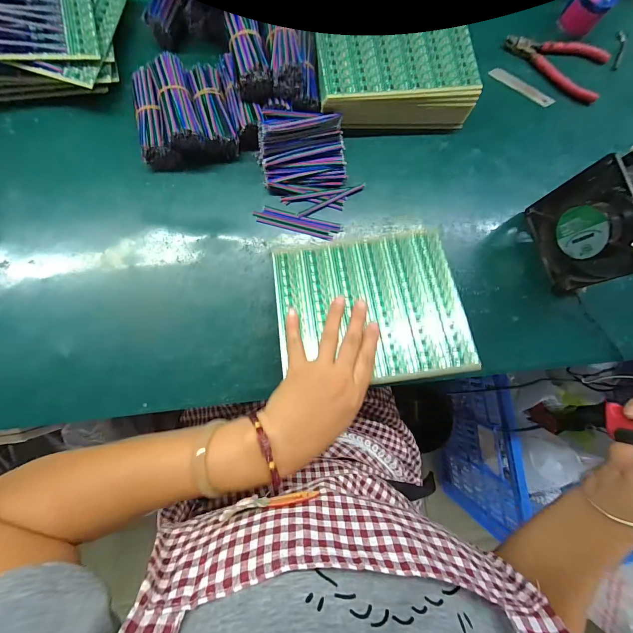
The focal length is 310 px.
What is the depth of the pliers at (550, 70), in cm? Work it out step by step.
Edge pixels: (508, 36), (604, 63)
Real span across the line of sight ≈ 14.1 cm
Apparent span = √((604 - 508)² + (63 - 36)²) = 100 px
Depth = focal length × real span / apparent span = 310 × 14.1 / 100 = 43.7 cm
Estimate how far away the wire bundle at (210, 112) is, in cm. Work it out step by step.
Edge pixels: (202, 64), (227, 160)
Real span across the line of sight ≈ 12.0 cm
Apparent span = √((227 - 202)² + (160 - 64)²) = 99 px
Depth = focal length × real span / apparent span = 310 × 12.0 / 99 = 37.6 cm
